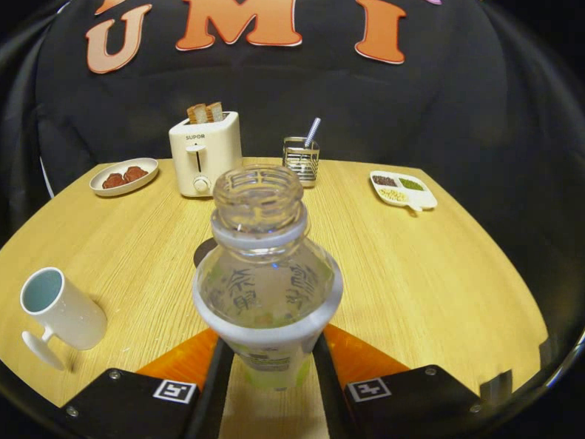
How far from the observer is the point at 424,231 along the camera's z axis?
0.415m

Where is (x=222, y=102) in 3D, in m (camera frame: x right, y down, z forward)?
(-0.187, -0.377, 0.585)

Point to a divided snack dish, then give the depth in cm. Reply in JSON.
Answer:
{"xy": [403, 190], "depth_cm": 50.2}

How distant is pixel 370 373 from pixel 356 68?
2.303ft

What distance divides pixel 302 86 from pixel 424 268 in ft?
1.849

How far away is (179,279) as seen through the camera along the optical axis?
27.6 centimetres

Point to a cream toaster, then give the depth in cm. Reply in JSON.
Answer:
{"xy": [205, 153], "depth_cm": 38.5}

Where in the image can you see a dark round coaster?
[205,251]

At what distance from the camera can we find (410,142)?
641 mm

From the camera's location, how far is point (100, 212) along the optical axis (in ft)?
1.281

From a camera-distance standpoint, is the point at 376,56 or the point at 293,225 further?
the point at 376,56

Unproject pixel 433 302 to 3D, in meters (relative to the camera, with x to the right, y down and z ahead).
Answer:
(0.193, 0.125, 0.269)

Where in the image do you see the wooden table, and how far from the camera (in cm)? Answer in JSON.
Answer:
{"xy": [436, 282], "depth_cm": 30.2}

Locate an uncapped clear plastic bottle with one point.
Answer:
[267,275]

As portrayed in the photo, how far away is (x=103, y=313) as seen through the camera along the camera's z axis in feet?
0.658

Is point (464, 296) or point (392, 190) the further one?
point (392, 190)

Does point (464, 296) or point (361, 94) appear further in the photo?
point (361, 94)

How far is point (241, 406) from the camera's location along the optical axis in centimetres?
14.8

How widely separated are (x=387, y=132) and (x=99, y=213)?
0.768 metres

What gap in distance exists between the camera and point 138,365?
162 millimetres

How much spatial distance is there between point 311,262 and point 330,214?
0.359 metres

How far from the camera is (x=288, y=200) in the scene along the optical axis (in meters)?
0.072

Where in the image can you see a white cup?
(61,313)
